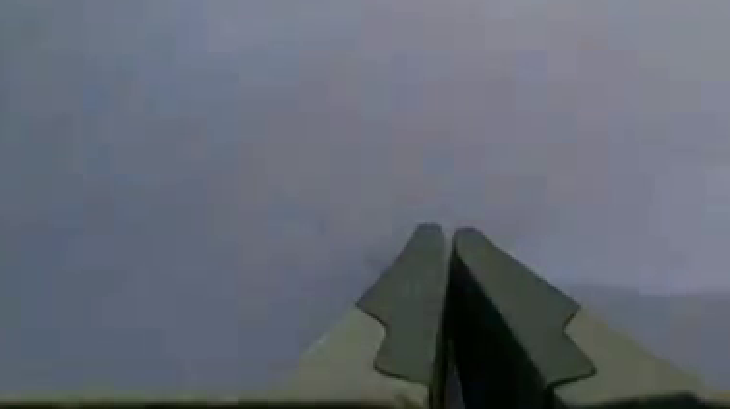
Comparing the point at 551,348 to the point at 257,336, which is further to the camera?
the point at 257,336

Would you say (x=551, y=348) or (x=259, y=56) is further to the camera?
(x=259, y=56)

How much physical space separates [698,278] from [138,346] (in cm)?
8.9

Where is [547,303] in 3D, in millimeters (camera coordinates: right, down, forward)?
(22, 12, 76)

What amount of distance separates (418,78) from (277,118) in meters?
0.03

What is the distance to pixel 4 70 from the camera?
12.0 cm

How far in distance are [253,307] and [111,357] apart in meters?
0.02

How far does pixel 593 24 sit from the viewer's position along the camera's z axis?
0.11 metres

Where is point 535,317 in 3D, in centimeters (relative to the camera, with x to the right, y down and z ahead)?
(2.0, 1.3, 7.2)

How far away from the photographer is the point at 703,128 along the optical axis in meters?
0.10

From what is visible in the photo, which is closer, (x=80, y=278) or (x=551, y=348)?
(x=551, y=348)

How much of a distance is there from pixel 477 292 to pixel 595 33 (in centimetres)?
5.7

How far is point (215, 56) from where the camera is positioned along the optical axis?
11.6cm

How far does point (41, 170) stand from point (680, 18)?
0.387ft

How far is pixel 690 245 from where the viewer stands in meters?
0.10

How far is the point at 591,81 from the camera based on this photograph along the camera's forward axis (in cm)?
10.7

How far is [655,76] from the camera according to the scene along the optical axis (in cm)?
10.6

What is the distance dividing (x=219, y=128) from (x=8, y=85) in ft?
0.14

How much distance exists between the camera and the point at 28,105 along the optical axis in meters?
0.12

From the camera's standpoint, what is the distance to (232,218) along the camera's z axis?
0.351ft

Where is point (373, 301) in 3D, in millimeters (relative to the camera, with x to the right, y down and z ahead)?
(1, 12, 77)
